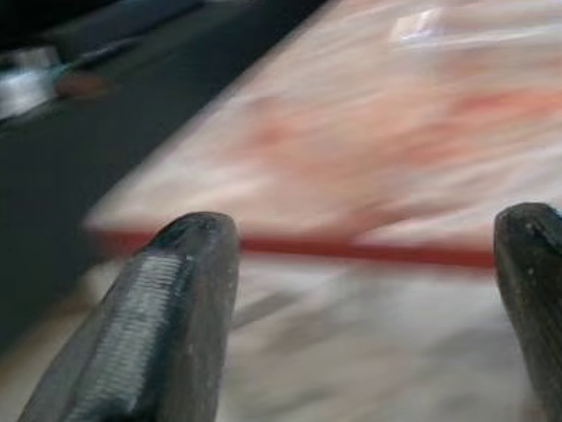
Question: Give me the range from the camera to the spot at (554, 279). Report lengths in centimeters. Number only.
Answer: 7.3

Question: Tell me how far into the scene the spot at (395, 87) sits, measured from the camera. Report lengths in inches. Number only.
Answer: 15.6

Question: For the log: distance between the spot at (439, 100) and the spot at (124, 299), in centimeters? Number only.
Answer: 32.8

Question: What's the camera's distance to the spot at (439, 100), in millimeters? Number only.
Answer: 362

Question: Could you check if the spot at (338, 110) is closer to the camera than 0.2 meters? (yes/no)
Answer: No

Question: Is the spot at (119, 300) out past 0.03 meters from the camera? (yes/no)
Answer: Yes

